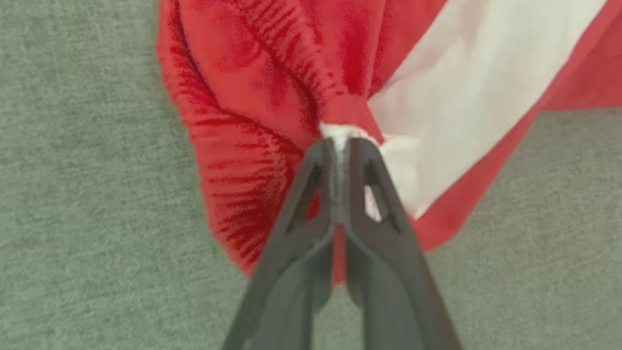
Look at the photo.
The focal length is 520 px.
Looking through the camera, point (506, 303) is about 16.0 centimeters away.
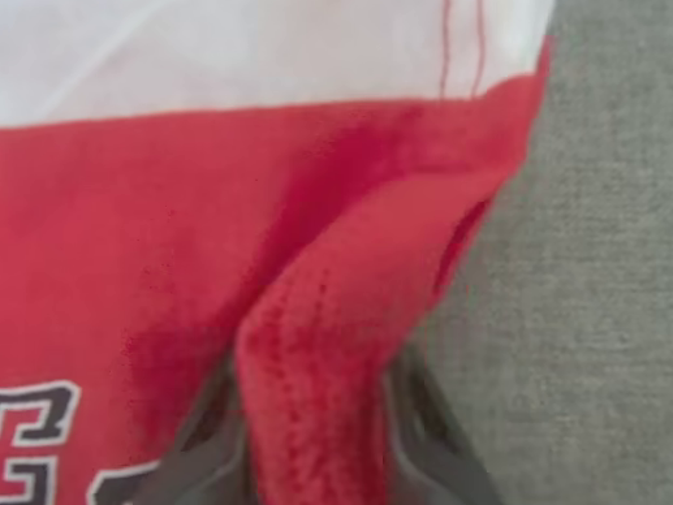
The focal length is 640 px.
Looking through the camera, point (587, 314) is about 9.6 centimeters away.
